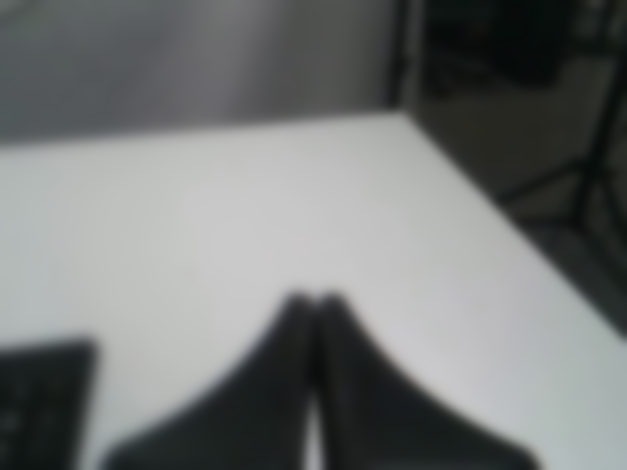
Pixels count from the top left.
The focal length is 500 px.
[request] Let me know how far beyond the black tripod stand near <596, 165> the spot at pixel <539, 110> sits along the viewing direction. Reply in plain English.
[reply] From the camera, the spot at pixel <539, 110> is more distant than the black tripod stand near <596, 165> by 1.431 metres.
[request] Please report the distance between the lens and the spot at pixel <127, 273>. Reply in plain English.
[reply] In camera coordinates, the spot at pixel <127, 273> has a depth of 0.425 metres.
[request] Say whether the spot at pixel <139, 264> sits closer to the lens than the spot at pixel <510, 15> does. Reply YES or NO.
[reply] YES.
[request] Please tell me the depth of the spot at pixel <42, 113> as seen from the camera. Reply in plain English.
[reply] The spot at pixel <42, 113> appears at a camera distance of 0.998 metres.
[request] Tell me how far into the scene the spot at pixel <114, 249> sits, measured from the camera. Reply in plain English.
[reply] Measured from the camera, the spot at pixel <114, 249> is 0.451 metres away.
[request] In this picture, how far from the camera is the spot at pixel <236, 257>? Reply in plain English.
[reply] The spot at pixel <236, 257> has a depth from the camera of 0.439 metres.
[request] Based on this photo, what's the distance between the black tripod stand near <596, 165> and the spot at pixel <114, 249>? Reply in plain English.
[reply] The black tripod stand near <596, 165> and the spot at pixel <114, 249> sit about 1.157 metres from each other.
